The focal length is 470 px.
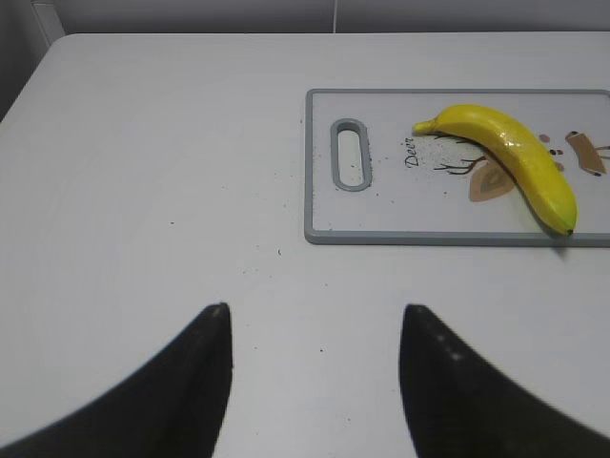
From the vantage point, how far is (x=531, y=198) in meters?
0.43

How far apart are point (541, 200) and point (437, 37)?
0.33m

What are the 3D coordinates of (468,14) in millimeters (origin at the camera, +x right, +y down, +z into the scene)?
(231, -288, 678)

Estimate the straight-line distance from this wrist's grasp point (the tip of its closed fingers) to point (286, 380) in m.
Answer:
0.24

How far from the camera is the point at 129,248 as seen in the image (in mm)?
421

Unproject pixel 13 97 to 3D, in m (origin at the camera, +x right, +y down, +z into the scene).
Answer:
(-0.418, -0.166, 0.670)

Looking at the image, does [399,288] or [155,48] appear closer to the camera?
[399,288]

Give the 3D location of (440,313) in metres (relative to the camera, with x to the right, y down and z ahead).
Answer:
(0.107, 0.079, 0.379)

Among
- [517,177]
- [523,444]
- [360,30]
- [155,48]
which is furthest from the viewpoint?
[360,30]

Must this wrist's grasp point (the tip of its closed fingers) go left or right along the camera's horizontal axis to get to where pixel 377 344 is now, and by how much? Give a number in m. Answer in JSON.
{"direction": "right", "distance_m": 0.052}

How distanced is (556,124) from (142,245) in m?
0.45

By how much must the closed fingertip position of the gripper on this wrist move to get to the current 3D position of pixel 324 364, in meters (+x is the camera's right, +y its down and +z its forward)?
(0.010, 0.080, 0.231)

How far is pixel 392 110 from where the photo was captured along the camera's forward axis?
21.24 inches

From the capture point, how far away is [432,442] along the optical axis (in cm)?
9.5

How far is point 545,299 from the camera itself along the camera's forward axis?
1.272 feet

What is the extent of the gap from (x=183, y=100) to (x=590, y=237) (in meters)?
0.45

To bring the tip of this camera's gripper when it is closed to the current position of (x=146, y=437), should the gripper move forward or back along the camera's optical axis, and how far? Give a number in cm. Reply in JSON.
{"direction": "back", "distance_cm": 5.6}

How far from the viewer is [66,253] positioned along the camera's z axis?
418 mm

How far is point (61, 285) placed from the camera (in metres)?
0.40

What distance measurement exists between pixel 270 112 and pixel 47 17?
1.274 ft

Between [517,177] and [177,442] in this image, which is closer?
[177,442]

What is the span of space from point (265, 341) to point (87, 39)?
0.52m

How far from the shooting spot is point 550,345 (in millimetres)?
361

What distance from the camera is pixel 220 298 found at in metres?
0.39

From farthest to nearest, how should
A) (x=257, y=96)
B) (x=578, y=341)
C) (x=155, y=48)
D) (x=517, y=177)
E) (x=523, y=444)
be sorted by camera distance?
(x=155, y=48), (x=257, y=96), (x=517, y=177), (x=578, y=341), (x=523, y=444)

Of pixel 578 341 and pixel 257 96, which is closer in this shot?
pixel 578 341

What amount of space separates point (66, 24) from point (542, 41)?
2.229ft
